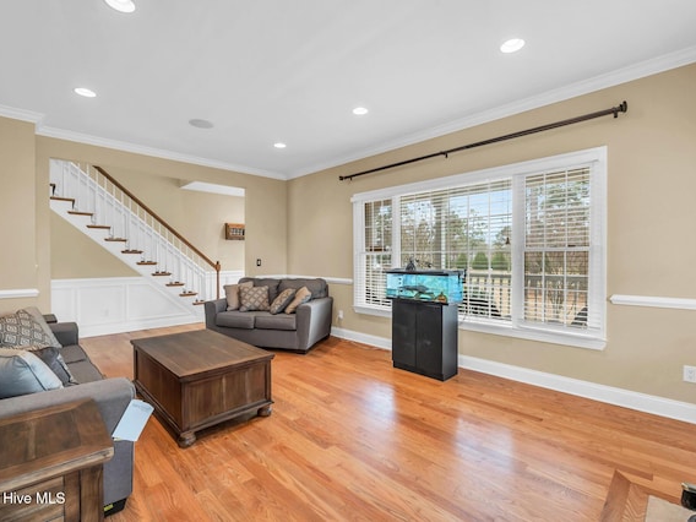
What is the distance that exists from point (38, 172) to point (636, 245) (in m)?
5.74

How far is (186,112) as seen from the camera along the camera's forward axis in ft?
11.3

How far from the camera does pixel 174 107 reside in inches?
131

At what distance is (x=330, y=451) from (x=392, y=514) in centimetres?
62

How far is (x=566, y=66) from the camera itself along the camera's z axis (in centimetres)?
268

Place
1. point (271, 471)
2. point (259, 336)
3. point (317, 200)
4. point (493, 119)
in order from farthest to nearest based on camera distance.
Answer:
1. point (317, 200)
2. point (259, 336)
3. point (493, 119)
4. point (271, 471)

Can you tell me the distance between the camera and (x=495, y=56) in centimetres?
252

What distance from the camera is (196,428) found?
91.7 inches

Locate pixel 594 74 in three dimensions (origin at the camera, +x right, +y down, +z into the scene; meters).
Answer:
(1.94, -1.47, 2.79)

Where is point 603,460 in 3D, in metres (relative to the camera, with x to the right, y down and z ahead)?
(1.53, 1.20, 2.13)

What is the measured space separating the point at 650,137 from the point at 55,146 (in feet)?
18.6

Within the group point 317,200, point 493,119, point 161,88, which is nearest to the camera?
point 161,88

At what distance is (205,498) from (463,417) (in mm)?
1831

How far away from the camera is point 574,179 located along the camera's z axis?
301cm

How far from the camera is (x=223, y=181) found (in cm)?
535

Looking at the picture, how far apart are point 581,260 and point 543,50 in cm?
165

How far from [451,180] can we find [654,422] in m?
2.61

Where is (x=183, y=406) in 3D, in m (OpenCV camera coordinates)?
(-1.07, 0.94, 2.29)

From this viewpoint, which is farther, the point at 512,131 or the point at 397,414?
the point at 512,131

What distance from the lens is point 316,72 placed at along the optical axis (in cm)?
273

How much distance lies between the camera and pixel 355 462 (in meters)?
2.11

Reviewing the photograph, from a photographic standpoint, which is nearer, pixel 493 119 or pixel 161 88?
pixel 161 88

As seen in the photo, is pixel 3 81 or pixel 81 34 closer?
pixel 81 34
